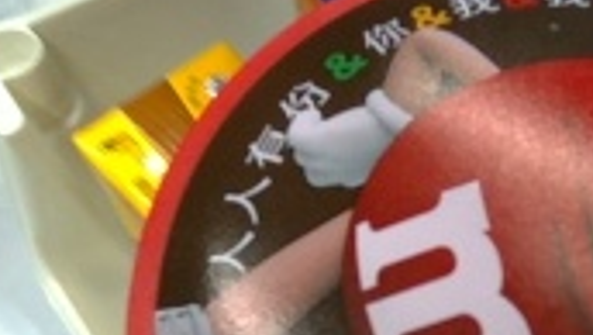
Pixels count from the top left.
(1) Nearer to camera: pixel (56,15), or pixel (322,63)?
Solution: pixel (322,63)
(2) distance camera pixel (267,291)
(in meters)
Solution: 0.07 meters
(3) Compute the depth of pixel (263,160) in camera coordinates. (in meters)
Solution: 0.08 meters
